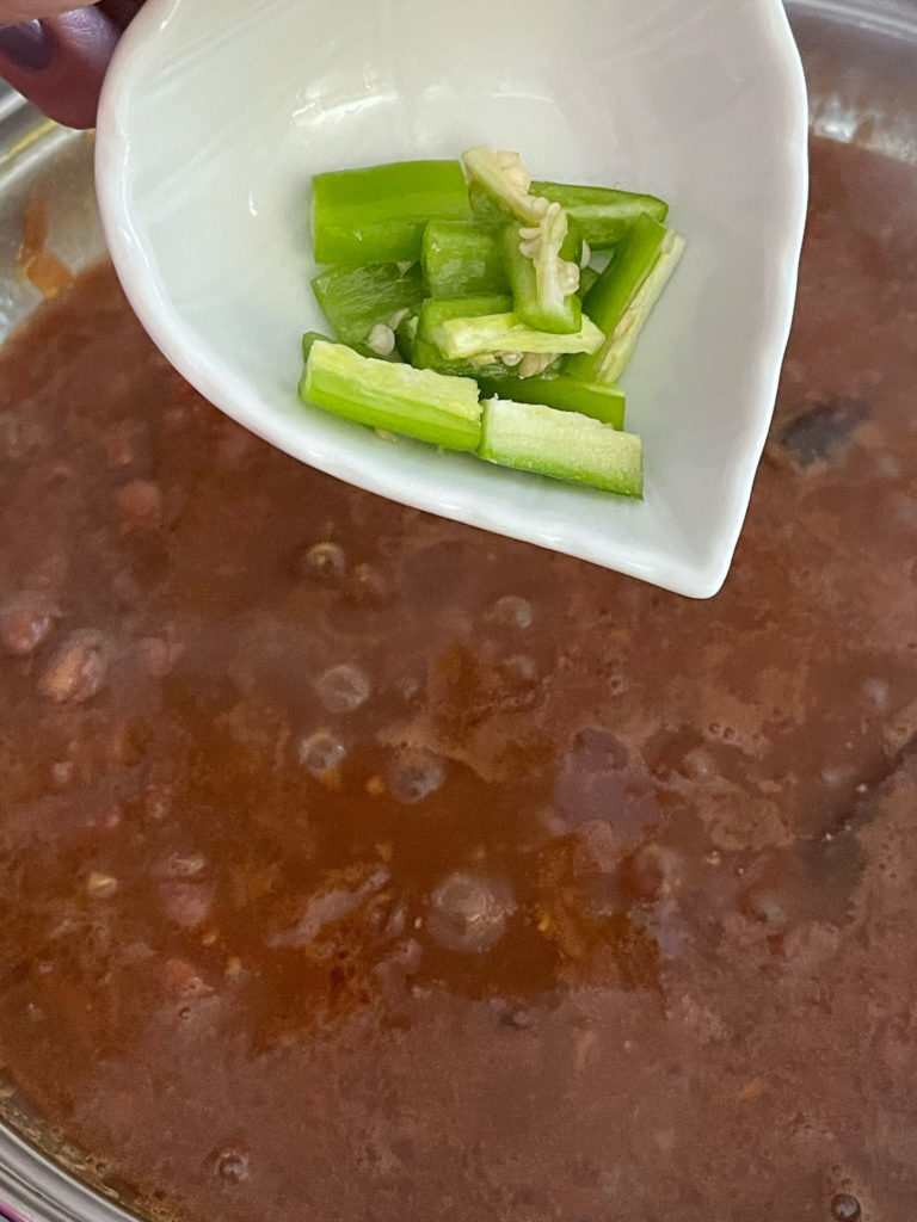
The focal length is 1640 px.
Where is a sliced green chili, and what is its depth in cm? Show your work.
Pixel: (383, 209)
Opposite edges: (312, 232), (466, 186)
Apparent size = sqrt((466 - 312)^2 + (232 - 186)^2) = 161 px
True size: about 2.1 cm
Depth = focal length * true size / apparent size = 1640 * 2.1 / 161 = 21.4 cm
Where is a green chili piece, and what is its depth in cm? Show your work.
Pixel: (393, 396)
Opposite edges: (305, 370), (479, 423)
Apparent size = sqrt((479 - 305)^2 + (423 - 370)^2) = 182 px
True size: about 2.3 cm
Depth = focal length * true size / apparent size = 1640 * 2.3 / 182 = 20.7 cm
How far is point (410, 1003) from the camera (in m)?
0.225
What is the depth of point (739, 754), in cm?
23.7
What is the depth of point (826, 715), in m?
0.240
